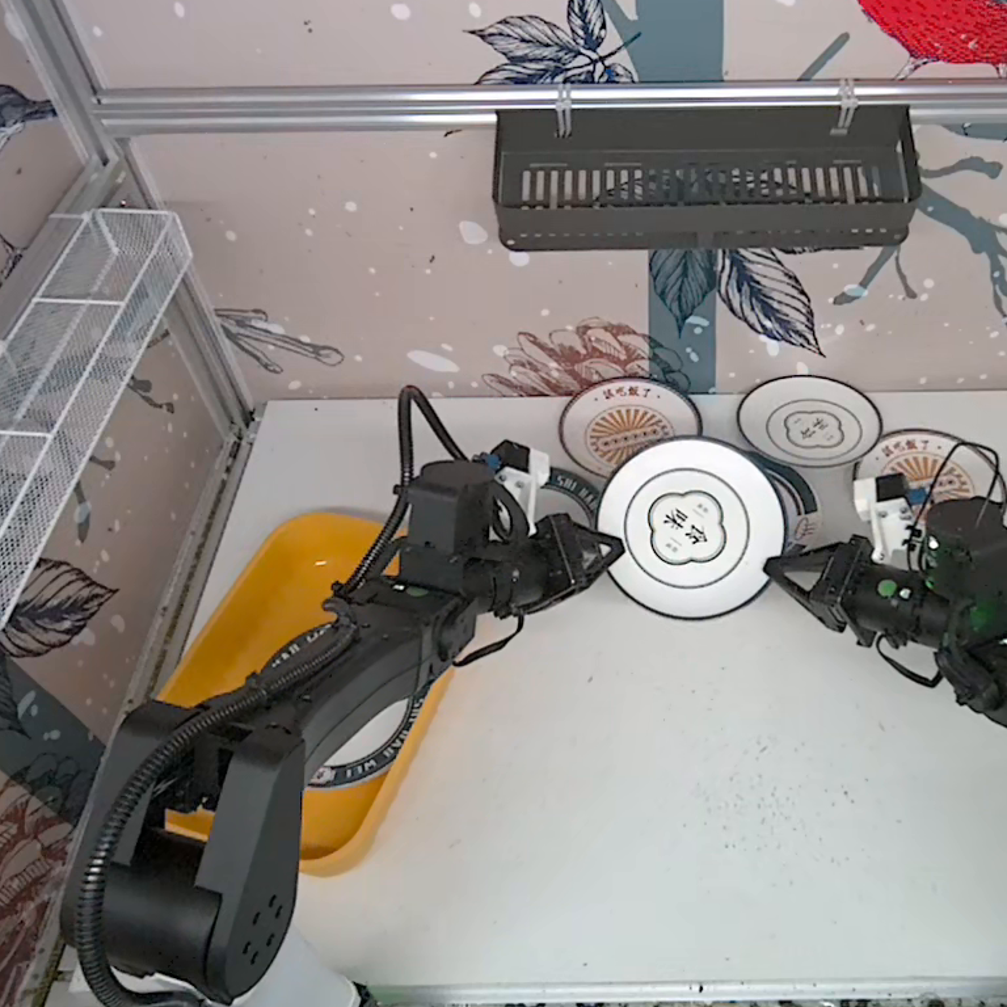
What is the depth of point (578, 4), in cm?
90.5
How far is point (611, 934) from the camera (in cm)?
82.3
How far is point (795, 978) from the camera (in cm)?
81.1
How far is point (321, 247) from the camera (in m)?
1.081
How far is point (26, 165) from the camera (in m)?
0.873
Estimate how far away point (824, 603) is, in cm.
78.5
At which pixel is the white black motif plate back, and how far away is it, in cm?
(796, 420), 119.9 cm
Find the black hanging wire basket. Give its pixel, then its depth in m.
(564, 177), 0.952 m
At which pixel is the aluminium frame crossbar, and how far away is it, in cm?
(552, 101), 91.1 cm
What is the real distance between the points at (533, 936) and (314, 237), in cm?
77.2
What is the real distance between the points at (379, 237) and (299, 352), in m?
0.213
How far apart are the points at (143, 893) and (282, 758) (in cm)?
8.8
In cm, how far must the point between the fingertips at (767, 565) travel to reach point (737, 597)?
4.1
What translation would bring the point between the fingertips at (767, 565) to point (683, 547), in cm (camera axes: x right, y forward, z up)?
-7.6, 1.3, 1.6
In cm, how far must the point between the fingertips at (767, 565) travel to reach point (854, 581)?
10.6
